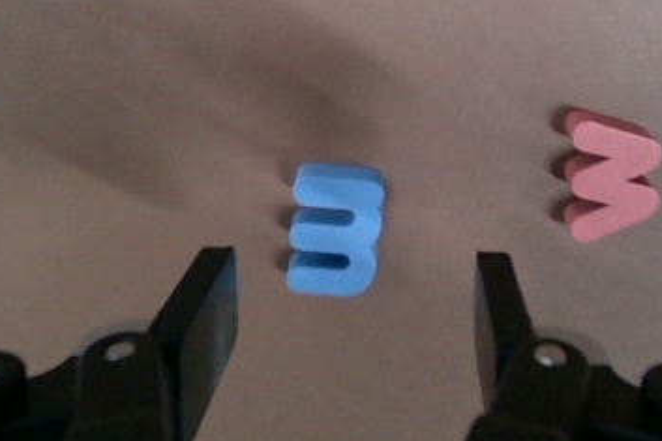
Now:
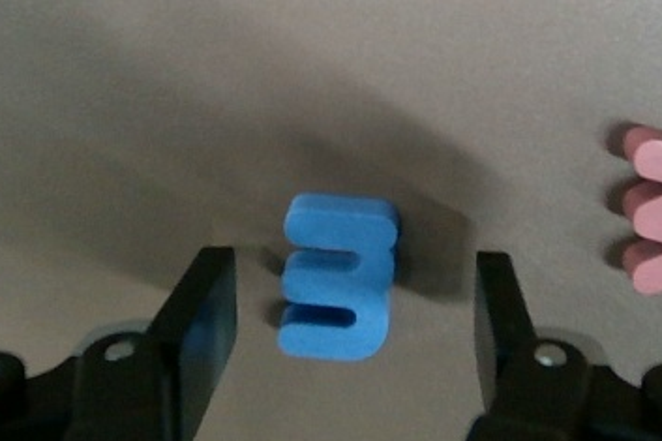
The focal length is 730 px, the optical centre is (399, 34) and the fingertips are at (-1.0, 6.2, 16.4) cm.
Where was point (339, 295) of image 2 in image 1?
[337, 245]
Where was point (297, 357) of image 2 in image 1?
[301, 293]
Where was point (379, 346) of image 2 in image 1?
[368, 284]
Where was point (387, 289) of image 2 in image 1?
[375, 240]
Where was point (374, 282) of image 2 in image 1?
[365, 234]
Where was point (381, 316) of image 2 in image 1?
[370, 261]
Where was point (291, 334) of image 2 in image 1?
[297, 276]
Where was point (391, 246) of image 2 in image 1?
[378, 206]
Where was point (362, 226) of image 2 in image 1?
[356, 189]
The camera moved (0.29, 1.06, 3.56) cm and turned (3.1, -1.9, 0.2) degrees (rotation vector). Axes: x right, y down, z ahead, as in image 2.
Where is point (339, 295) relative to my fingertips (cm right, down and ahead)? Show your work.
Same point in image 1: (337, 245)
Lens distortion: small
Without the rotation = (337, 245) rotated by (-3.1, 1.9, -0.2) degrees = (361, 288)
Shift in x = 361 − 339 = 22 px
Pixels from centre = 361 − 399 = -38 px
Depth = (focal length × move right − pixels from centre × move ahead) ÷ shift = (730 × 0.29 − (-38) × 3.56) ÷ 22 = (211.7 − (-135.28)) ÷ 22 = 346.98 ÷ 22 = 15.8 cm
Right of the camera = (x − centre x) × depth ÷ focal length = (339 − 399) × 15.8 ÷ 730 = -1.3 cm
Down from the camera = (y − centre y) × depth ÷ focal length = (295 − 34) × 15.8 ÷ 730 = 5.6 cm
Offset = (right, down, depth) − fingertips = (-1.3, 5.6, 15.8) − (-1.0, 6.2, 16.4) = (-0.3, -0.6, -0.6) cm
Between the fingers? yes
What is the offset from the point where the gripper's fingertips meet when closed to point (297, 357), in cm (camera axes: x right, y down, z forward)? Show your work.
Same point in image 1: (301, 293)
Lens distortion: small
Without the rotation = (301, 293) rotated by (-3.1, 1.9, -0.2) degrees = (325, 338)
Shift in x = 325 − 297 = 28 px
Pixels from centre = 325 − 399 = -74 px
Depth = (focal length × move right − pixels from centre × move ahead) ÷ shift = (730 × 0.29 − (-74) × 3.56) ÷ 28 = (211.7 − (-263.44)) ÷ 28 = 475.14 ÷ 28 = 17.0 cm
Right of the camera = (x − centre x) × depth ÷ focal length = (297 − 399) × 17.0 ÷ 730 = -2.4 cm
Down from the camera = (y − centre y) × depth ÷ focal length = (357 − 34) × 17.0 ÷ 730 = 7.5 cm
Offset = (right, down, depth) − fingertips = (-2.4, 7.5, 17.0) − (-1.0, 6.2, 16.4) = (-1.4, 1.3, 0.6) cm
Between the fingers? maybe
